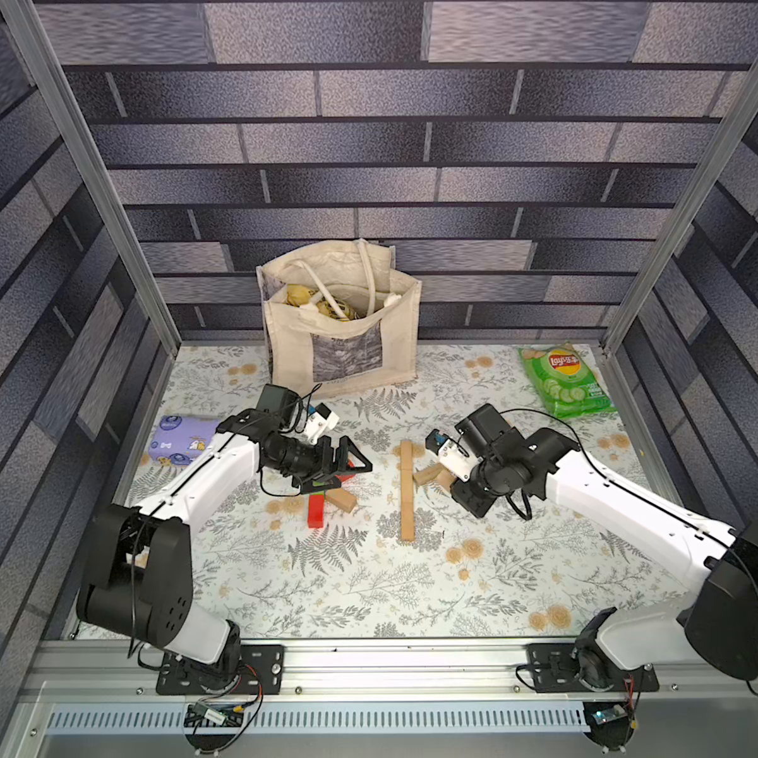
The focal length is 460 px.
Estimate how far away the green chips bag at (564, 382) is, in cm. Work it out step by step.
Edge pixels: (539, 398), (589, 366)
Actual span ≈ 14.9 cm
Span in pixels = √((589 - 539)² + (398 - 366)²) = 59 px
Distance from the camera = focal length × actual span / span in pixels = 460 × 14.9 / 59 = 116.2 cm
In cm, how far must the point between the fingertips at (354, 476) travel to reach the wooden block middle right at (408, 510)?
17.2
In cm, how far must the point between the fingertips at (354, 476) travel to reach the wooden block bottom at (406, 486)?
18.1
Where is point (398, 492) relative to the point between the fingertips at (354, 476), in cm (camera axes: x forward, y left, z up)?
13.0, -8.7, -5.9
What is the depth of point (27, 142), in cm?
74.0
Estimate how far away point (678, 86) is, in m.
0.809
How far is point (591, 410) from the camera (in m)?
1.065
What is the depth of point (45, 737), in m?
0.705
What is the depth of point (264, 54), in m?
0.768
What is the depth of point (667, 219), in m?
0.989
